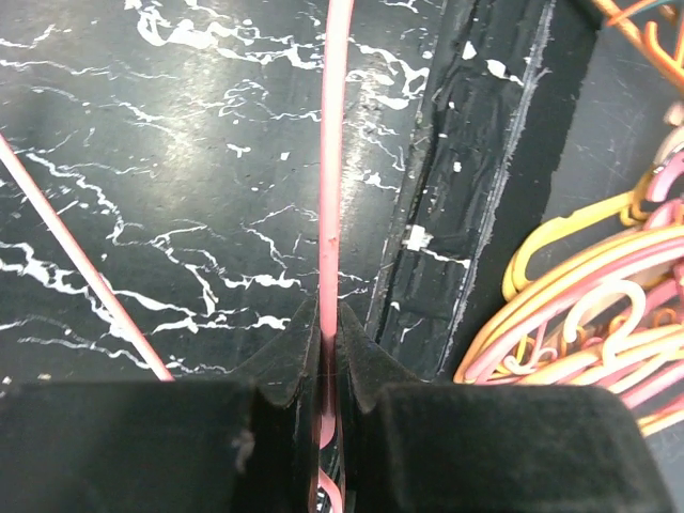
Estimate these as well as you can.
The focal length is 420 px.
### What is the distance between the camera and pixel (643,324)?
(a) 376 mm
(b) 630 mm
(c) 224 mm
a

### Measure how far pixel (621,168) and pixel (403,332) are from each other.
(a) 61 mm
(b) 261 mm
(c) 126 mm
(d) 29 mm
b

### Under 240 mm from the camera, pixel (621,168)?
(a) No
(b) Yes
a

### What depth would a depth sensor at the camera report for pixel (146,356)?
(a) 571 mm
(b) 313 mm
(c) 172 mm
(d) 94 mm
b

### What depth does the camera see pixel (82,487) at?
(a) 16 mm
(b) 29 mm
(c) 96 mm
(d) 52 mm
b

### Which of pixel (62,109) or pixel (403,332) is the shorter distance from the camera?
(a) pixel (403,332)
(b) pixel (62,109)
b

